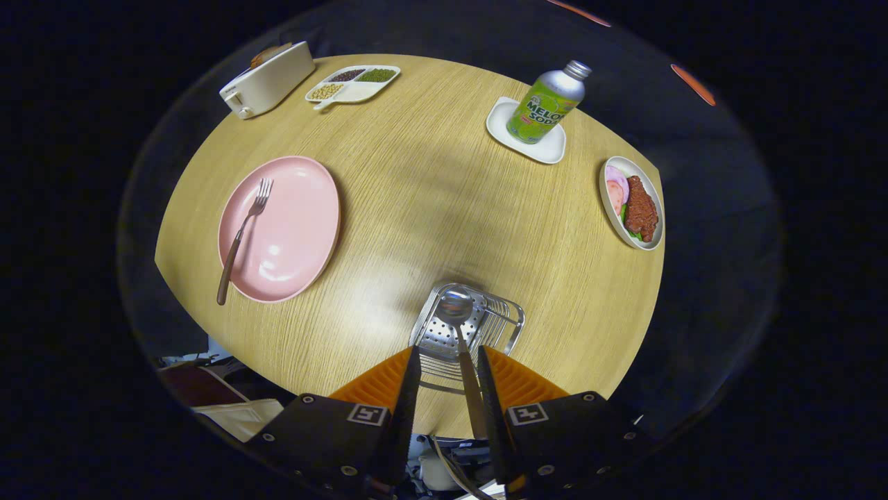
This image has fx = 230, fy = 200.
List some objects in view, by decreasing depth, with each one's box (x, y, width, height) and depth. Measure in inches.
- white divided dish: [599, 156, 66, 95], 12.1 in
- white divided dish: [486, 97, 80, 67], 11.6 in
- metal wire rack: [409, 283, 116, 111], 10.3 in
- pink plate: [218, 156, 122, 147], 9.1 in
- fork: [217, 178, 56, 127], 8.8 in

